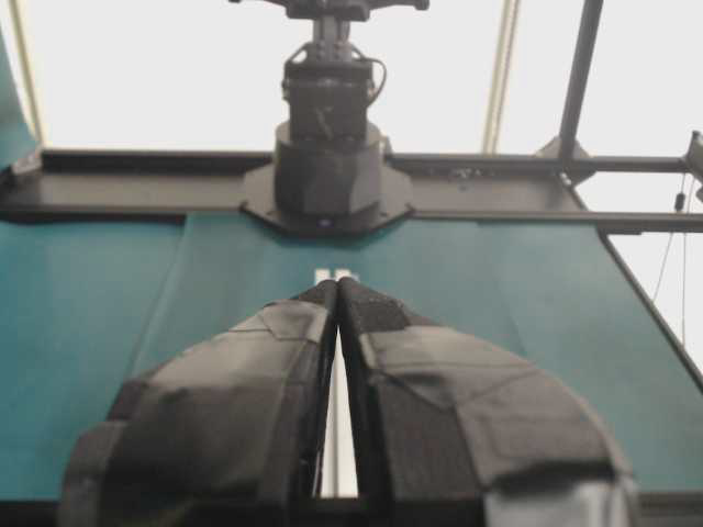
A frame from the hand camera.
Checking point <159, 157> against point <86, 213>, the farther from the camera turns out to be point <159, 157>.
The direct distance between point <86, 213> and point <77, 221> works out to 1.3 cm.
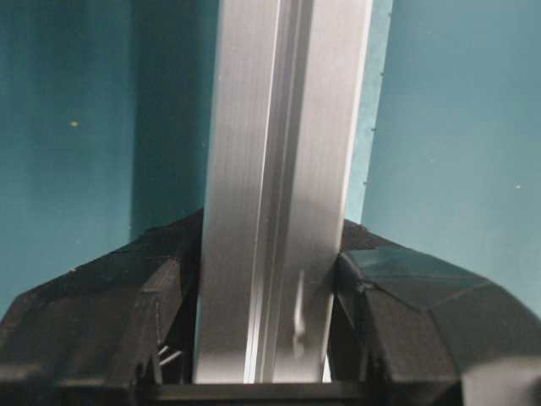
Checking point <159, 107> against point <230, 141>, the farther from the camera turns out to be point <159, 107>.
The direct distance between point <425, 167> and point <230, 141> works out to 9.4 cm.
